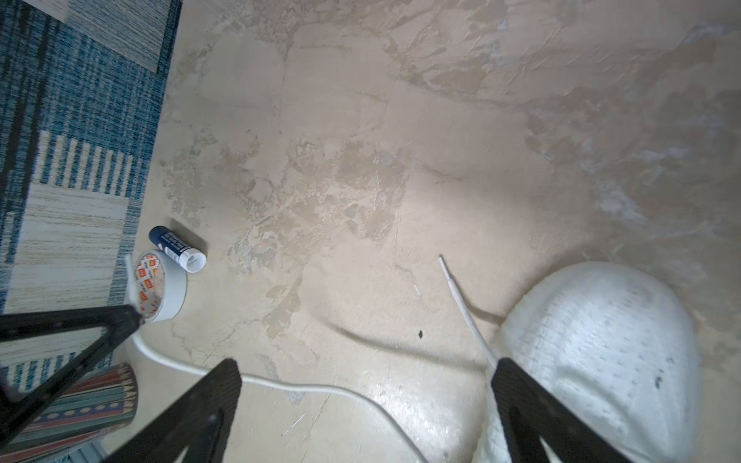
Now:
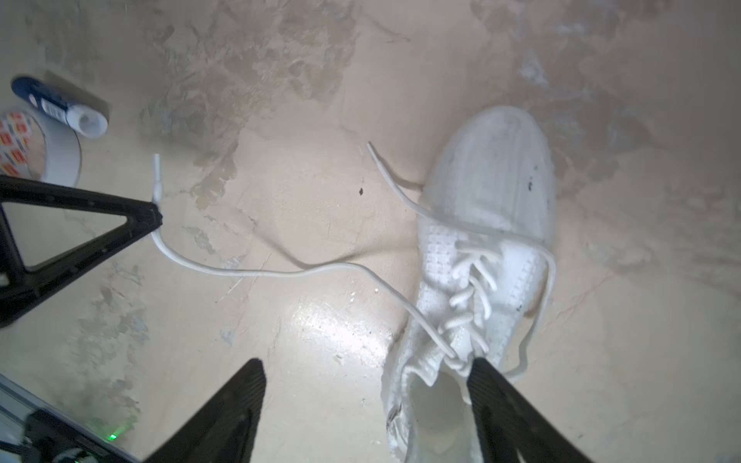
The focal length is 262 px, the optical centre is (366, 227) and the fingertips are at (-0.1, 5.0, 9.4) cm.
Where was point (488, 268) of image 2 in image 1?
out of view
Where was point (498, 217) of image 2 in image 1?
[602, 403]
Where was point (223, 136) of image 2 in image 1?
[290, 271]
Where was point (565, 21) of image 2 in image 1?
[654, 146]
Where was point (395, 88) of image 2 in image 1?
[449, 226]
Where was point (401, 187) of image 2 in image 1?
[474, 317]
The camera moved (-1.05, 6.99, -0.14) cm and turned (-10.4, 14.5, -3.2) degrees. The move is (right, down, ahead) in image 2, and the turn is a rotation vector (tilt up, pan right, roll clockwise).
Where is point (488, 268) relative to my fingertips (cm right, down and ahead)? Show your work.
In image 1: out of view, so can't triangulate
Depth ≈ 16.9 cm
Right of the camera = (x - centre x) · depth / focal length = (488 - 366) · 16.9 / 262 = 7.9 cm
Down from the camera = (y - centre y) · depth / focal length = (268 - 227) · 16.9 / 262 = 2.6 cm
From the fingertips = (right, down, depth) - fingertips = (7.9, 2.6, 16.9) - (-0.1, 5.0, 9.4) = (8.0, -2.4, 7.5) cm
Would the fingertips close on that exact spot? no
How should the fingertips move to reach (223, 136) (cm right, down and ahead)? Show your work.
In image 1: (290, 271)
Lens distortion: small, but non-square pixels can throw off triangulation
Depth ≈ 24.7 cm
Right of the camera ≈ -13.5 cm
Down from the camera ≈ -8.1 cm
From the fingertips = (right, down, depth) - fingertips = (-13.5, -8.1, 24.7) - (-0.1, 5.0, 9.4) = (-13.4, -13.1, 15.3) cm
Would the fingertips close on that exact spot? no
